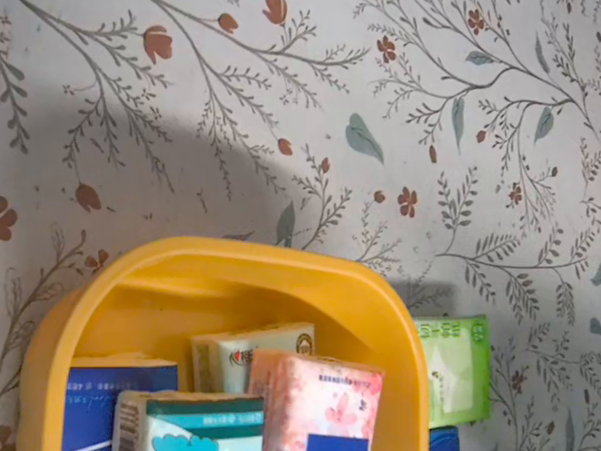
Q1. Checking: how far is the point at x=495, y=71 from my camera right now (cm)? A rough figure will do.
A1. 44 cm

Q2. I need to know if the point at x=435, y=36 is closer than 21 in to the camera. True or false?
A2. True

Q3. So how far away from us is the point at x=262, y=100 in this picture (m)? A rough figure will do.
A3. 0.30 m

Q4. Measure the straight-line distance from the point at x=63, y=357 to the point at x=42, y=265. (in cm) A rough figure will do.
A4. 7 cm

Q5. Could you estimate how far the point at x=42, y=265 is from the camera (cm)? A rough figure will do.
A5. 22 cm

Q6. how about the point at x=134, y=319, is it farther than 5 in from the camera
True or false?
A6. True

